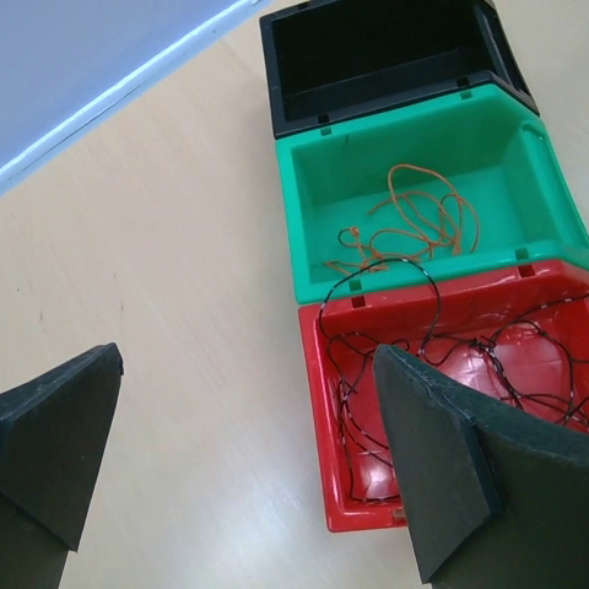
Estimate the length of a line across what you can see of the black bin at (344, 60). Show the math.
Actual span ≈ 17.1 cm
Edge pixels: (266, 72), (509, 49)
Span in pixels = sqrt((509 - 266)^2 + (72 - 49)^2) = 244 px
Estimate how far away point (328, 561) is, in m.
0.295
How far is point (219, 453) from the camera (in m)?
0.335
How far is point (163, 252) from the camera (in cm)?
40.5
